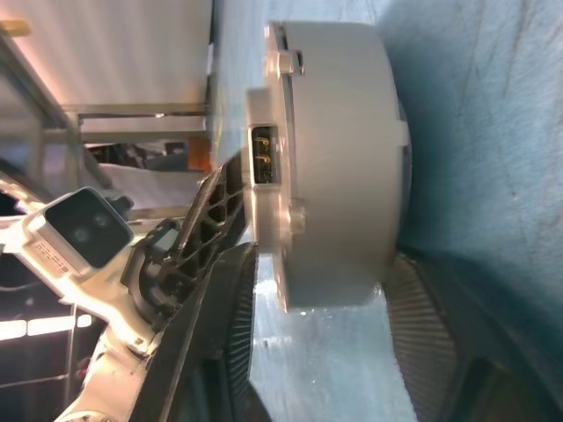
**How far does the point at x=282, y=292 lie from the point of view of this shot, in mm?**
~102 mm

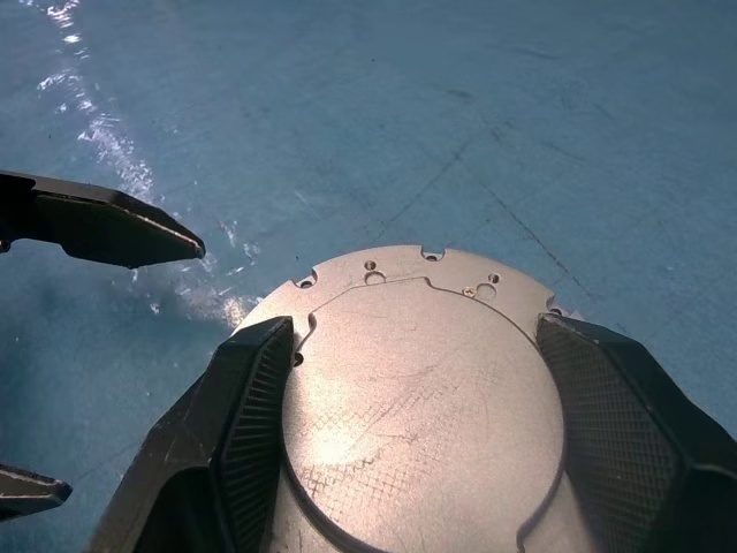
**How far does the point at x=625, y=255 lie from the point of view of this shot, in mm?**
~190 mm

